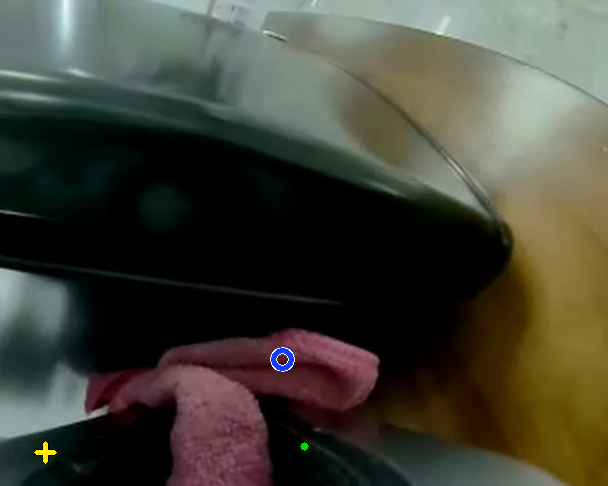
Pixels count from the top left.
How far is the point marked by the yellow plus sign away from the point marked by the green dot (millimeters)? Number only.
58
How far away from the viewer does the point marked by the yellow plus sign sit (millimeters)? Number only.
34
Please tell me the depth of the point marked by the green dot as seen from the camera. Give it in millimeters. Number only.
61
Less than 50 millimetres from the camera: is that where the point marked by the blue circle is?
No.
